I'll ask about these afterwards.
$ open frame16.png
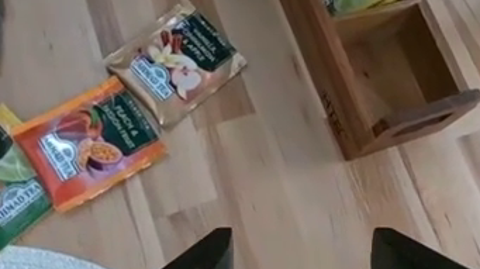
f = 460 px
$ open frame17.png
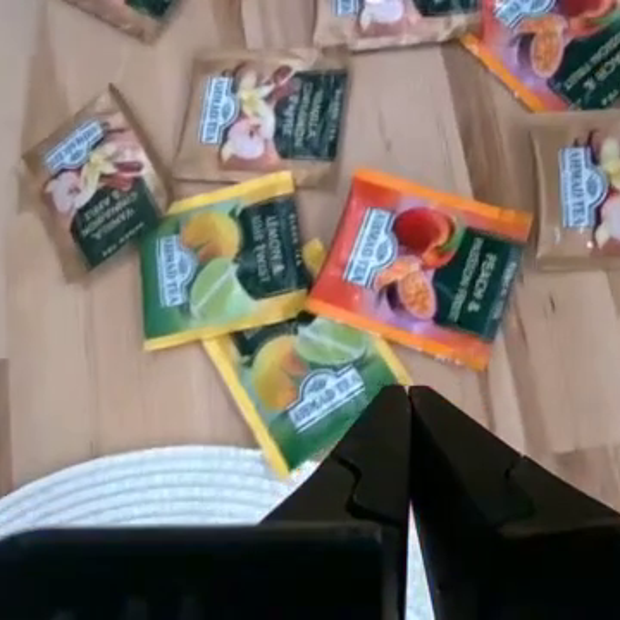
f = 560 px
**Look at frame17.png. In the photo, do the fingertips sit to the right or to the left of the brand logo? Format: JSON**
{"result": "left"}

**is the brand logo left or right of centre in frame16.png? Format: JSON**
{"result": "left"}

